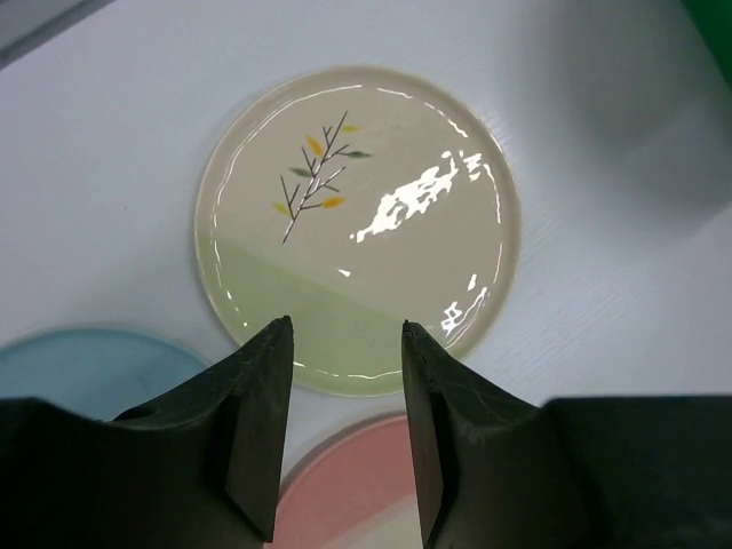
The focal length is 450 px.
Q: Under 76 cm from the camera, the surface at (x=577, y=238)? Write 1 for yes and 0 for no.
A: 1
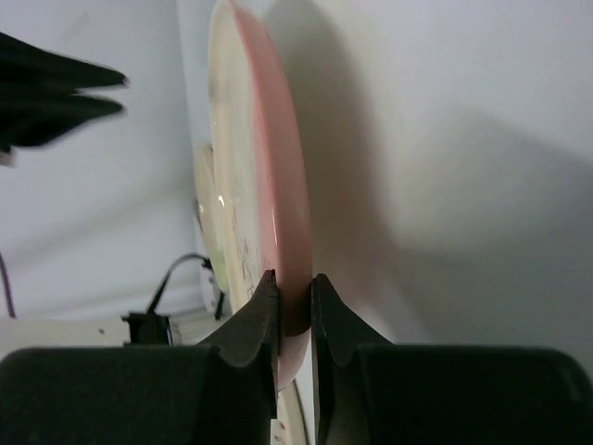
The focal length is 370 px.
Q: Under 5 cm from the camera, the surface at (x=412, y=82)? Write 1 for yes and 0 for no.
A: 0
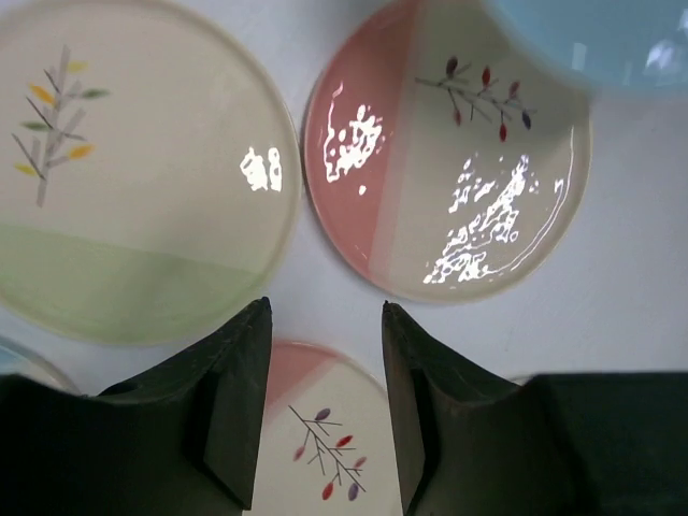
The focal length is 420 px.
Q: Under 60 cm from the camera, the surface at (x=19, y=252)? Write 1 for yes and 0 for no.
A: 1
